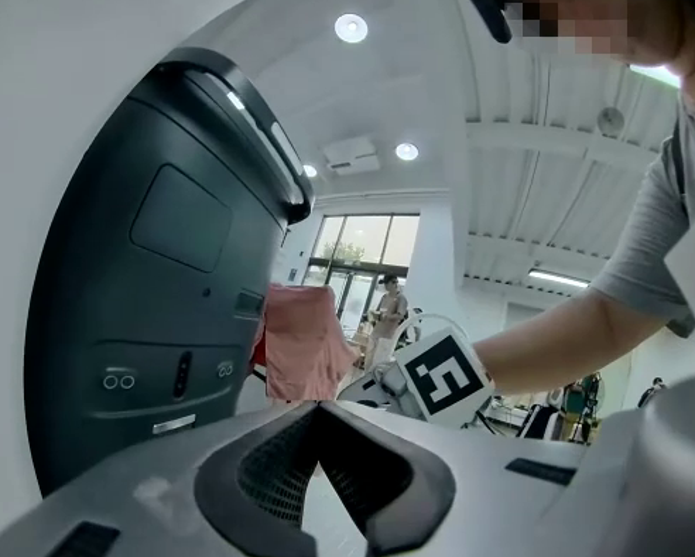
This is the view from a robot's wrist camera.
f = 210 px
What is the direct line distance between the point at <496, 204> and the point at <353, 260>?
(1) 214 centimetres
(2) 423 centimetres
(2) 423 centimetres
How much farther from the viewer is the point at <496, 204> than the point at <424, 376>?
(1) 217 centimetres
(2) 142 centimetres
(1) 217 centimetres
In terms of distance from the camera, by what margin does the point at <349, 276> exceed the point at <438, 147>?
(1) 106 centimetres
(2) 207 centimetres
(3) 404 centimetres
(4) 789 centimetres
(2) 207 centimetres
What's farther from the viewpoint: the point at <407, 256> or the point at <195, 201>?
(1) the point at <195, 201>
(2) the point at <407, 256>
(2) the point at <407, 256>
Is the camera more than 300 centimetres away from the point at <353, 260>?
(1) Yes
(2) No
(1) Yes
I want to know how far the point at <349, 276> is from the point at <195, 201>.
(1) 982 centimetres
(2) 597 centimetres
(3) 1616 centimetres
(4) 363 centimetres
(2) 597 centimetres
